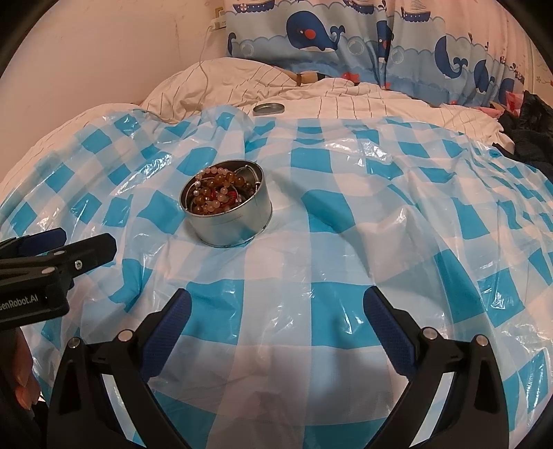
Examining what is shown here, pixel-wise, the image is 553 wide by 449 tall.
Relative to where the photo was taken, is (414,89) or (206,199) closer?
(206,199)

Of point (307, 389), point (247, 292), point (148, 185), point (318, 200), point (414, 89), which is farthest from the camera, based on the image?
point (414, 89)

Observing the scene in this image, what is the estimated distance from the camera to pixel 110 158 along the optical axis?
314 millimetres

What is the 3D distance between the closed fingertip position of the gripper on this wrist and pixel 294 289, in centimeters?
3.7

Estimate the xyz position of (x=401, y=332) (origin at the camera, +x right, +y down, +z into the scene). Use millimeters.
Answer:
(50, 40, 68)

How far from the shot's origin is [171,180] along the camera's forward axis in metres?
0.273

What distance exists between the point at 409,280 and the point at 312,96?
73.8 cm

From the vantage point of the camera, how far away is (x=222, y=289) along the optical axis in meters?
0.168

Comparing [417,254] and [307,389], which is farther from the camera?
[417,254]

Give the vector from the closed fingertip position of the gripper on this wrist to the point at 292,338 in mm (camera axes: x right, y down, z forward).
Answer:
(9, 37, 4)

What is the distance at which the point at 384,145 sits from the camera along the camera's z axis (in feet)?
1.092

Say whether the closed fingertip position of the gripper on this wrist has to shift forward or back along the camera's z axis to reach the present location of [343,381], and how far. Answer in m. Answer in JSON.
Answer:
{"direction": "back", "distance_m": 0.025}

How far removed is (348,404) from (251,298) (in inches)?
4.20

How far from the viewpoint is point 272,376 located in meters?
0.112

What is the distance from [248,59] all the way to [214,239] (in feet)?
3.399

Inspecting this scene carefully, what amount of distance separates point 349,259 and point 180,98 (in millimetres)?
748

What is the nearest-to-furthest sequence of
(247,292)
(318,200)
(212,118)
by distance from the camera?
(247,292) < (318,200) < (212,118)

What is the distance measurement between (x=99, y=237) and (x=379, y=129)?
1.514 feet

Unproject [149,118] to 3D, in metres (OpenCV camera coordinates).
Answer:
(-0.342, -0.303, 0.432)

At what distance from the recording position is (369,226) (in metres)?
0.176

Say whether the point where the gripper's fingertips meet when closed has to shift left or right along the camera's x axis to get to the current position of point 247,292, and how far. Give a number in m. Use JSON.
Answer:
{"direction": "left", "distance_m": 0.025}

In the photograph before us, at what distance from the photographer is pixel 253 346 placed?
0.131 m

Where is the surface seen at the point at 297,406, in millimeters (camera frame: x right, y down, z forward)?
(12, 103, 94)

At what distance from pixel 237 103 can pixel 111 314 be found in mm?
784

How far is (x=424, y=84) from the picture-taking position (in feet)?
1.882

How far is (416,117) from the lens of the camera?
49.7cm

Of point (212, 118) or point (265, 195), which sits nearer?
point (265, 195)
